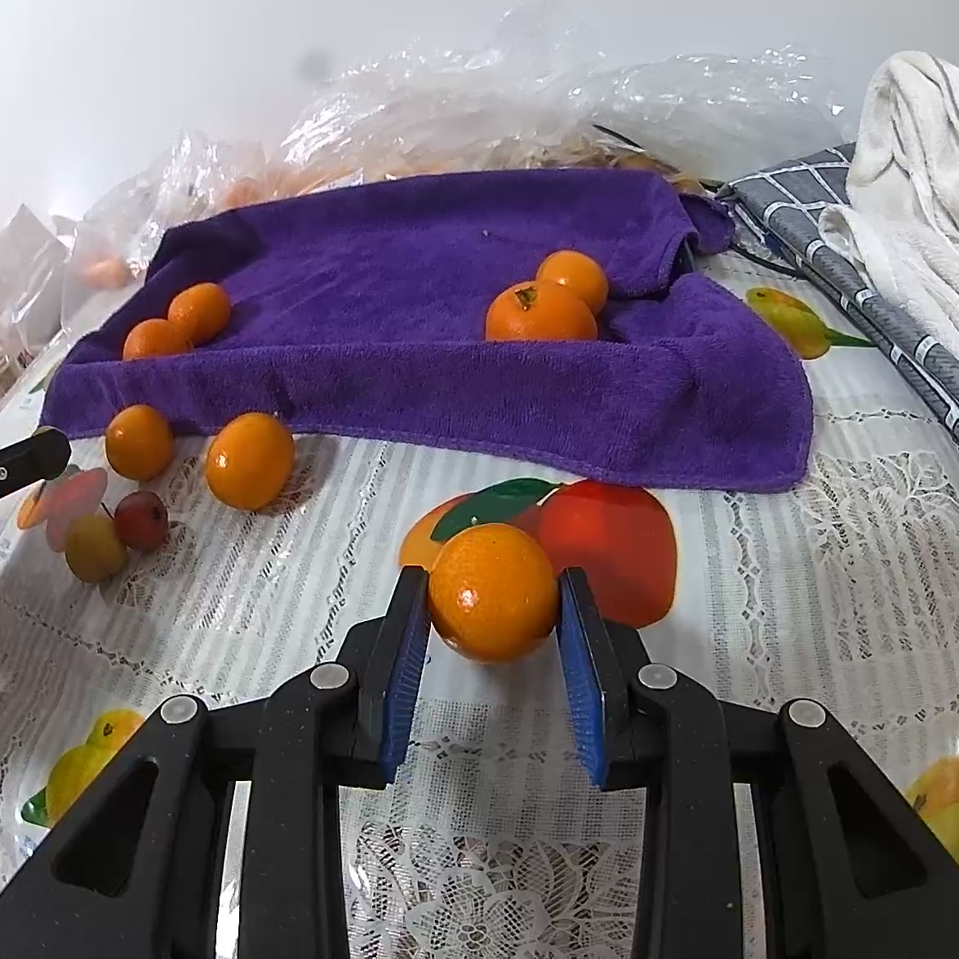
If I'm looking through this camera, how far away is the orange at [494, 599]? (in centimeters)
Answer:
About 9.9 centimeters.
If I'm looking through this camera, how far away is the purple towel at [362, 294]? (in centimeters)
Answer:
About 26.2 centimeters.
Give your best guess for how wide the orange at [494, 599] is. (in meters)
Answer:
Looks like 0.027 meters.
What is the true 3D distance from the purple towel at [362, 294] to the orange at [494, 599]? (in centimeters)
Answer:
Around 21.4 centimeters.
